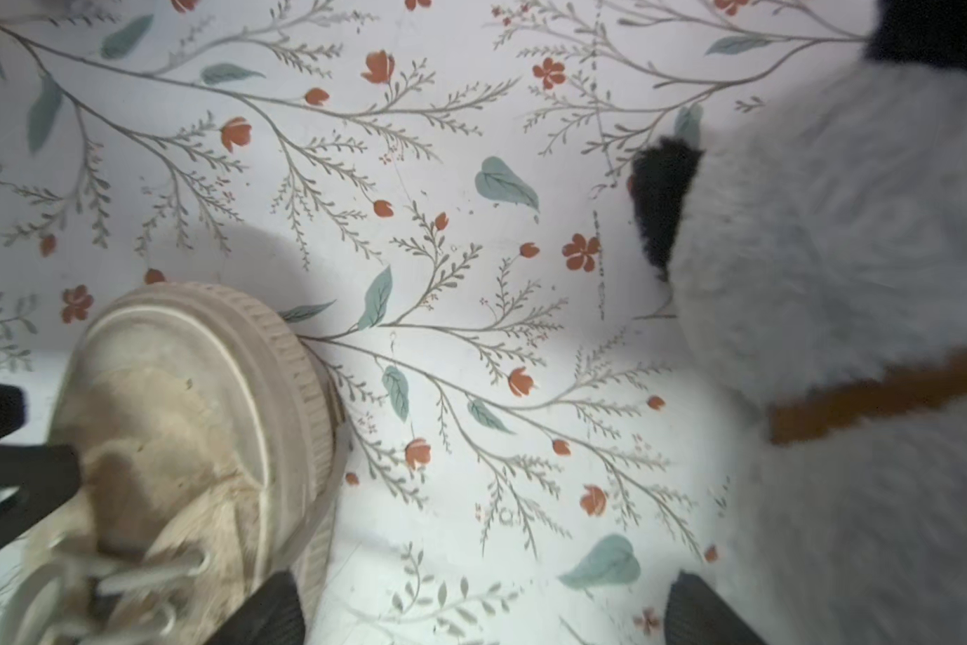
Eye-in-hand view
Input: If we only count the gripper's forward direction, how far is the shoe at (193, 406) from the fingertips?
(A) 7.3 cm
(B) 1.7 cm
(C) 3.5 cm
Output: A
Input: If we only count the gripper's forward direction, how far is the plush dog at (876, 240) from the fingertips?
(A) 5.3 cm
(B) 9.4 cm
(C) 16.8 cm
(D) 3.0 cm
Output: A
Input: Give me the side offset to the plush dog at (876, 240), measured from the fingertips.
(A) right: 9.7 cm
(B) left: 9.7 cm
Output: A
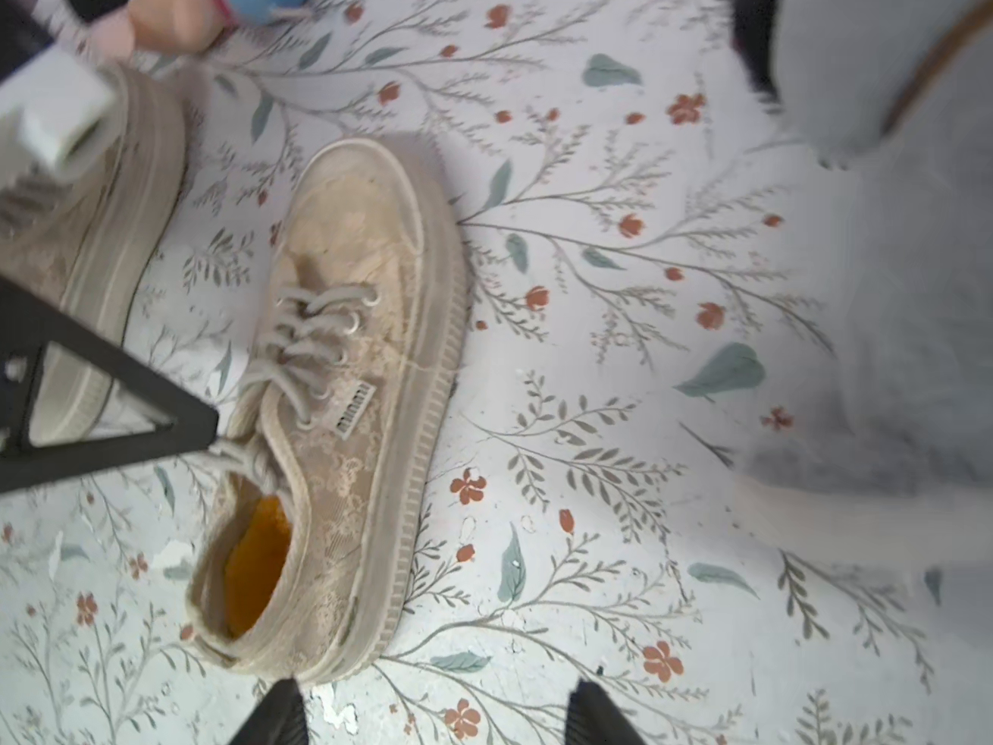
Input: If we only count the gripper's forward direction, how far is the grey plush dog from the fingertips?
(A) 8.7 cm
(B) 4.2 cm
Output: A
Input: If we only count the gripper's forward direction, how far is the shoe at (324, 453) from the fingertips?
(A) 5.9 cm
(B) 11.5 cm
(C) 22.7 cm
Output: B
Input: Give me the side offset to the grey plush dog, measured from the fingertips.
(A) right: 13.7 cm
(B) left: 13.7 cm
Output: A
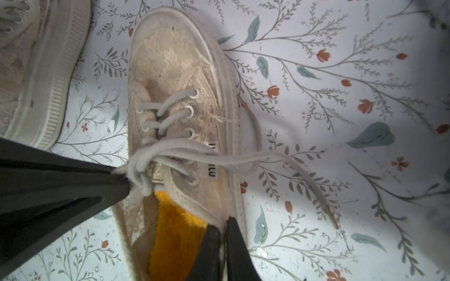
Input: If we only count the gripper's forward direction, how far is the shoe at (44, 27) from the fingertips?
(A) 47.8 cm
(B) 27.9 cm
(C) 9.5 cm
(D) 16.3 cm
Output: D
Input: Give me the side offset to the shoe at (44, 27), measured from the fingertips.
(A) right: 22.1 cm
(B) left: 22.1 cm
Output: B
